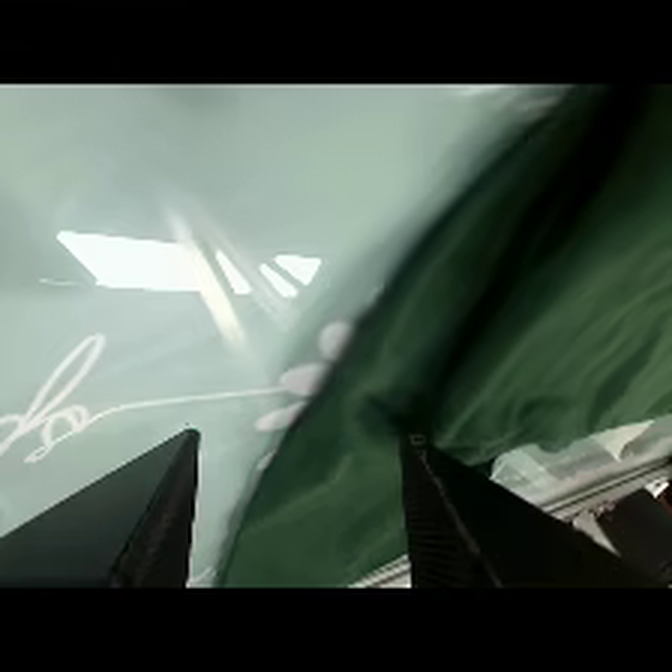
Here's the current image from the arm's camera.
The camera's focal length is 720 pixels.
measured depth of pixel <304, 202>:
7 inches
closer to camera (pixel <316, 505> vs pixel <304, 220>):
pixel <304, 220>
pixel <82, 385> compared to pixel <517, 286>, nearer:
pixel <82, 385>
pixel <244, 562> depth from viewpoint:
13 inches
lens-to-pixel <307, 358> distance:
9 inches
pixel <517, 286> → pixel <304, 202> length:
5 inches
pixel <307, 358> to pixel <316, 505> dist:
4 inches
